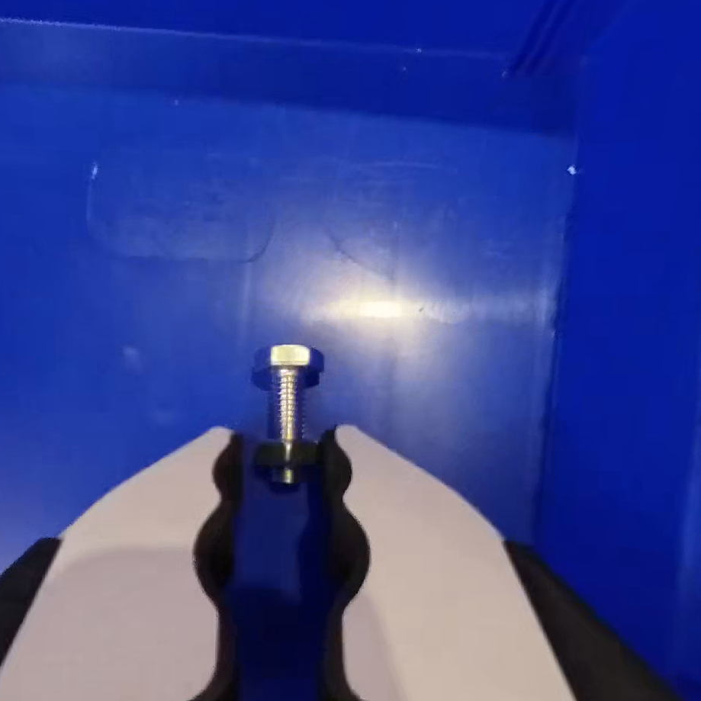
**Question:** depth of point (670, 530)
Roughly is fine. Reply in plain English.
**Answer:** Its depth is about 11 centimeters.

**Question:** how far between the blue bin at (30, 193) and point (73, 417)
Roughly is fine. Reply in plain English.
**Answer:** About 5 centimeters apart.

**Question:** Report the depth value at the silver hex bolt at (285, 399). Roughly is fine. Reply in plain English.
**Answer:** 14 centimeters, roughly.

**Question:** Depth comparison between point (568, 196) and the black nut at (284, 455): which is farther? Reply in plain English.
**Answer:** Point (568, 196) is farther.

**Question:** How far does point (631, 43) lie from the point of view of this shot? Roughly is fine. Reply in plain English.
**Answer:** Close to 15 centimeters.

**Question:** Check if point (586, 611) is closer to camera than the blue bin at (30, 193). True or false?
**Answer:** true

**Question:** Which one's further back, point (207, 464) or point (73, 417)? Reply in plain English.
**Answer:** Point (73, 417) is further away.

**Question:** Depth estimate for point (461, 426), please. Roughly is fine. Reply in plain English.
**Answer:** I'd estimate 15 centimeters.

